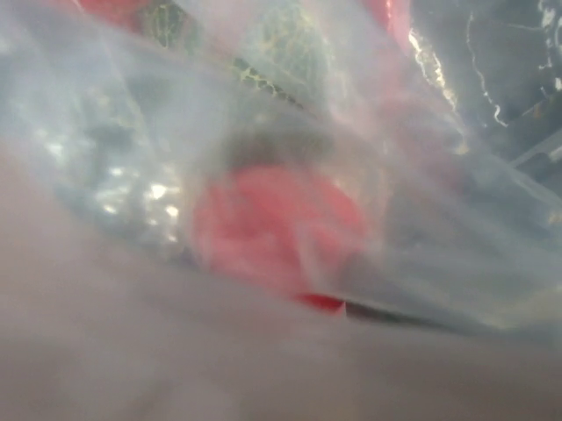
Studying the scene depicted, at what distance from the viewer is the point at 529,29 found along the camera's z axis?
242 mm

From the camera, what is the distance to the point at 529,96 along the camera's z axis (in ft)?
0.85

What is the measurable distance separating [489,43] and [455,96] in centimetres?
4.1

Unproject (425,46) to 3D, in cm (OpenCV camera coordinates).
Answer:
(10.1, -11.8, 23.9)

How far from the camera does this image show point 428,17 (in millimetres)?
232

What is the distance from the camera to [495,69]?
24.9cm

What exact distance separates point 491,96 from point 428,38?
0.07 metres

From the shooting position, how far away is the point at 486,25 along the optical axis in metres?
0.24

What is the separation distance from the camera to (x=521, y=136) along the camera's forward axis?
0.27m

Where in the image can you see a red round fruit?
[272, 228]

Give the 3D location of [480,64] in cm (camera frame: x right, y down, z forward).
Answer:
(14.5, -10.9, 24.7)

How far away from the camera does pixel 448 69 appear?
24.6 cm

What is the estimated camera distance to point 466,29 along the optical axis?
0.24 metres
